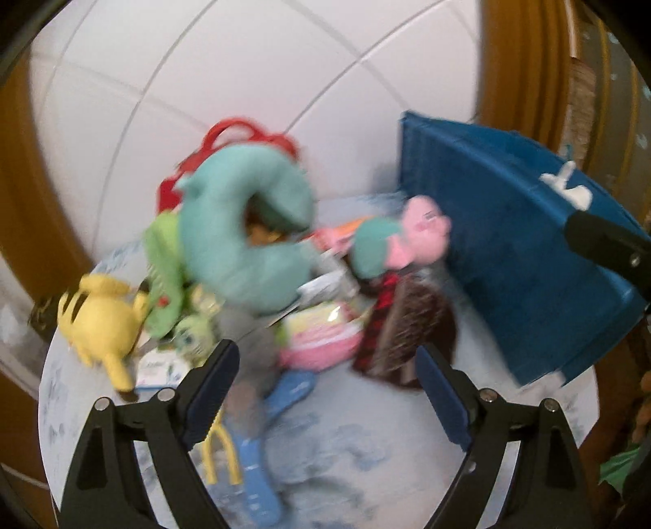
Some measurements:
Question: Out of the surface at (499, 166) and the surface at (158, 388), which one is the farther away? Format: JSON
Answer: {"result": "surface at (158, 388)"}

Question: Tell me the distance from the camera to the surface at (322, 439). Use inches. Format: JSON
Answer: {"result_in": 11.5}

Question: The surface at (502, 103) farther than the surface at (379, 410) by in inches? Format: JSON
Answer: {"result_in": 7.0}

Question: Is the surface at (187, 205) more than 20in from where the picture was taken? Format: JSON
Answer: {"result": false}

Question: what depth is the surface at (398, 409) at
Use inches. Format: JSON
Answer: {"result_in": 12.4}

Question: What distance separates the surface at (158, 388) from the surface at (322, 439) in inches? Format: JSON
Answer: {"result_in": 11.0}

